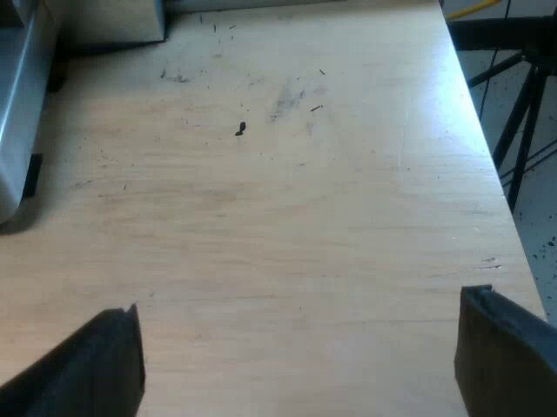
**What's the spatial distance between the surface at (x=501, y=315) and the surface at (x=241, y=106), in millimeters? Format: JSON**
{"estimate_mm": 316}

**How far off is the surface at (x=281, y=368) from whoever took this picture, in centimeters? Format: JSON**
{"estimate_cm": 27.7}

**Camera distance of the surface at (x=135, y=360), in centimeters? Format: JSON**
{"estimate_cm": 10.6}

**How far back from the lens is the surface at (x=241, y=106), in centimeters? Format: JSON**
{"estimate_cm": 38.4}

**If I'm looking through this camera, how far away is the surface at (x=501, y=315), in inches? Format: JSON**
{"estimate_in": 3.6}

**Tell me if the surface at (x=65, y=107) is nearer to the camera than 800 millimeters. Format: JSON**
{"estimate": true}

